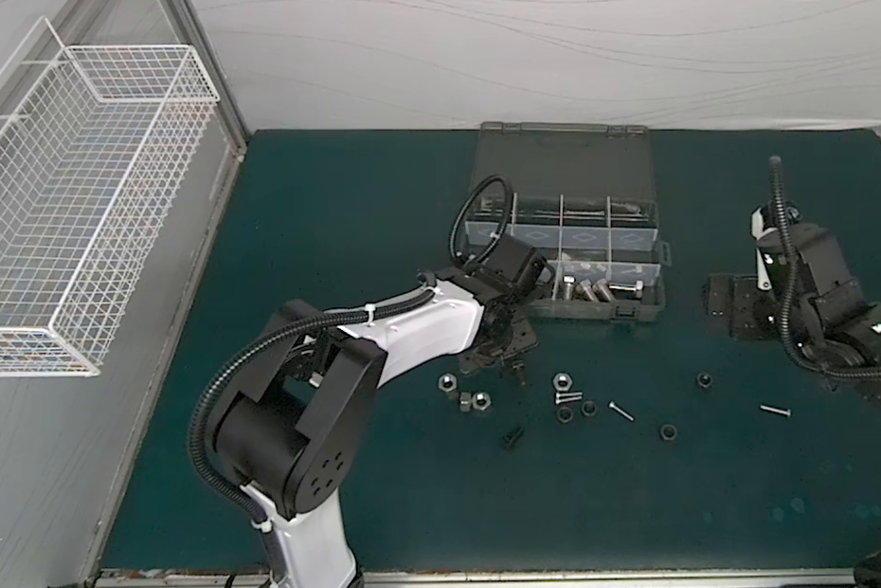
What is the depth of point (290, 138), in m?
1.250
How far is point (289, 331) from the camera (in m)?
0.489
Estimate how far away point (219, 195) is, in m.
1.213
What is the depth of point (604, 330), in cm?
101.3
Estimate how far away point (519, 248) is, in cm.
78.8
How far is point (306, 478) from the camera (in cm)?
47.2
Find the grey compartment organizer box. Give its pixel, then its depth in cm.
(589, 195), 109.9 cm
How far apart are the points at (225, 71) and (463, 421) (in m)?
0.715
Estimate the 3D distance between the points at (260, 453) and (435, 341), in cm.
17.6
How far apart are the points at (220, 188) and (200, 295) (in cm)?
25.2
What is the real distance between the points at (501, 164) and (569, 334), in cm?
34.2
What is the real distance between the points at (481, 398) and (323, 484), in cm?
43.4
